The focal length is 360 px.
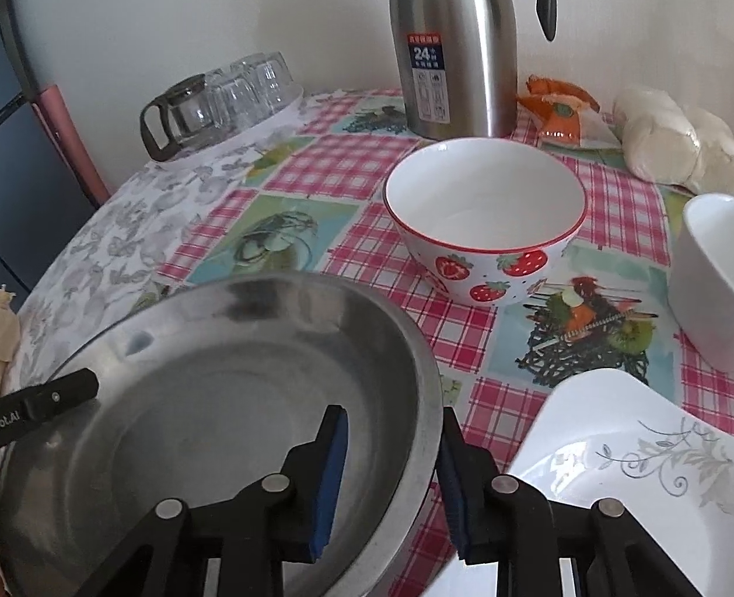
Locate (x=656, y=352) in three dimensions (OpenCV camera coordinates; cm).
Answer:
(16.9, 2.9, 15.7)

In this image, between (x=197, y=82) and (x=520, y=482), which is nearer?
(x=520, y=482)

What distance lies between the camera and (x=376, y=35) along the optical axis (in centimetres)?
44.6

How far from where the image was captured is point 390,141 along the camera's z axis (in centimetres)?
35.9

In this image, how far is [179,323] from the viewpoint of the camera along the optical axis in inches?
7.82

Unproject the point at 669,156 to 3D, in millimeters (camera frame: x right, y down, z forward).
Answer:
(267, -134, 217)

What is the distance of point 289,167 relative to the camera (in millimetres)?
359

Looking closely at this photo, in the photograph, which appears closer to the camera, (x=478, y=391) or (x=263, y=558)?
(x=263, y=558)

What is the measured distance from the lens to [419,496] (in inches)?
3.21

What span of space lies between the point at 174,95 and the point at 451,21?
16.25 inches

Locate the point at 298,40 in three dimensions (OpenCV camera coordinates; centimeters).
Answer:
(-12.3, -44.7, 49.4)

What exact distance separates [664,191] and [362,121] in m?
0.349

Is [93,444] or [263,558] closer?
[263,558]

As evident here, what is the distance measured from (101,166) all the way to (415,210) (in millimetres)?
1476

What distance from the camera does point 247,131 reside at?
1.456ft

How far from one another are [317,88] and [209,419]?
1.933ft

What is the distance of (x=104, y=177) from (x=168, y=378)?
146.9 centimetres

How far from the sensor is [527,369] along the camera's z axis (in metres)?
0.174

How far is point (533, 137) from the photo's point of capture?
32.5 centimetres

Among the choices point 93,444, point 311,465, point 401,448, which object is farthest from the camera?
point 93,444

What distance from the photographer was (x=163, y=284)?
0.287 m

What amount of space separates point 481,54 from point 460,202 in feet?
0.551

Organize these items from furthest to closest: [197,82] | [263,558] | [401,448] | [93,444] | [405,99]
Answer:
[197,82] → [405,99] → [93,444] → [401,448] → [263,558]
